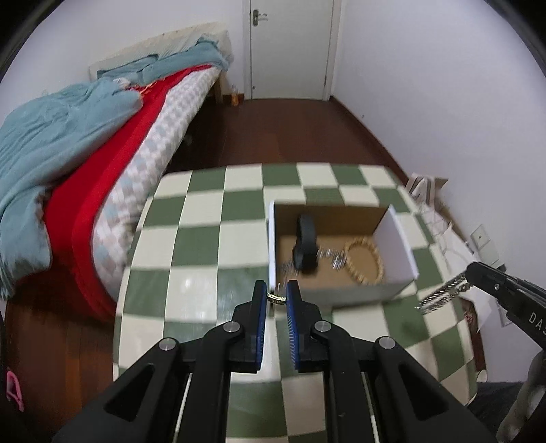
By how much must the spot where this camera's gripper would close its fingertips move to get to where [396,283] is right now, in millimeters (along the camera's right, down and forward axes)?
(143, 26, 81)

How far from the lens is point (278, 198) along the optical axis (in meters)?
0.38

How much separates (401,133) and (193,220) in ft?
4.26

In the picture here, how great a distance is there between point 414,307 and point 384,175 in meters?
0.32

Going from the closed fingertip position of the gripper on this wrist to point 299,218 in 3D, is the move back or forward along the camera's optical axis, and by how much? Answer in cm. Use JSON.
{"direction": "forward", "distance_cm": 15.4}

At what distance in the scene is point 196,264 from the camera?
29.2 cm

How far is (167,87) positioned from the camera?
81.0 centimetres

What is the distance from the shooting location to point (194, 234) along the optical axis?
1.064 ft

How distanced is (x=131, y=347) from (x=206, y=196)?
290mm

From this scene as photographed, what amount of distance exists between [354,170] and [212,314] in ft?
1.34

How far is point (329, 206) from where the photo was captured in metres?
0.28

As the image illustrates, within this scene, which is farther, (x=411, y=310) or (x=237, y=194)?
(x=237, y=194)

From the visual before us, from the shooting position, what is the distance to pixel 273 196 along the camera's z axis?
1.241ft

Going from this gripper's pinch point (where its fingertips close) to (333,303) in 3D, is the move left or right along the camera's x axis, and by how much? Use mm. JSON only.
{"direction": "right", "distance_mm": 75}

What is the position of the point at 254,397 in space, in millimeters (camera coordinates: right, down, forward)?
(-24, 194, 187)

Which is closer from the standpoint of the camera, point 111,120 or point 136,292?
point 136,292

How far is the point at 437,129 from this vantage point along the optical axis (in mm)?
717

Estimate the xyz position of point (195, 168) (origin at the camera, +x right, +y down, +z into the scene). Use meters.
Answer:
(-0.475, -0.376, 1.148)

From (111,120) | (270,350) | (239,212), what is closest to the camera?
(270,350)

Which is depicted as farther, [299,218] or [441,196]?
[441,196]

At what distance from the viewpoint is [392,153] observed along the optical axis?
1.17 m

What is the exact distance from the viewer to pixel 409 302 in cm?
25.8

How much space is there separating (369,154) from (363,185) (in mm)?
1138

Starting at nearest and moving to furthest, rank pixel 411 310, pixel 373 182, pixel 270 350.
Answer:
pixel 270 350
pixel 411 310
pixel 373 182

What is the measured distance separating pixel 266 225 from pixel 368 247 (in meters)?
0.17

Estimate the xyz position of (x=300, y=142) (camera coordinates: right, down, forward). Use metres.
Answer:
(0.180, -0.611, 1.346)

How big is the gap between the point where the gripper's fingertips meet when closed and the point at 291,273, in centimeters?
16.1
